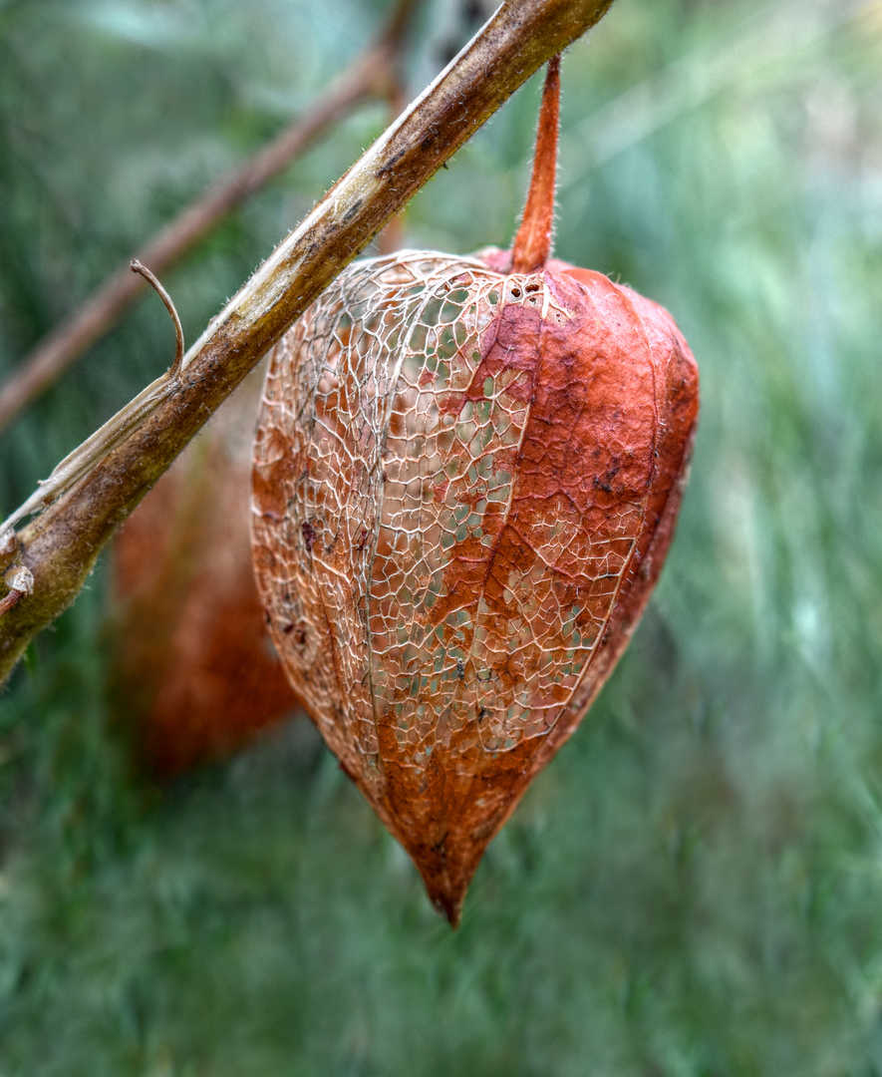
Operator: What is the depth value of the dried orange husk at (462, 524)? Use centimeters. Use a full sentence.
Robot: Relative to the camera, the dried orange husk at (462, 524) sits at a depth of 11.9cm.
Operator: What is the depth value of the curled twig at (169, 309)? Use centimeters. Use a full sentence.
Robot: Relative to the camera, the curled twig at (169, 309) sits at a depth of 10.9cm.
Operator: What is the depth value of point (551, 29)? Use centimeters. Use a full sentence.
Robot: Relative to the camera, point (551, 29) sits at a depth of 10.9cm.
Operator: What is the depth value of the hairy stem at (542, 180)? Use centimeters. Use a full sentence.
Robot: Relative to the camera, the hairy stem at (542, 180) sits at a depth of 12.2cm.
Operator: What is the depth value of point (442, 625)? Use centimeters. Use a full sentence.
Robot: Relative to the camera, point (442, 625) sits at a depth of 11.9cm.
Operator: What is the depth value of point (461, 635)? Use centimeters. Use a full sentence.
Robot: Relative to the camera, point (461, 635) sits at a depth of 11.9cm.
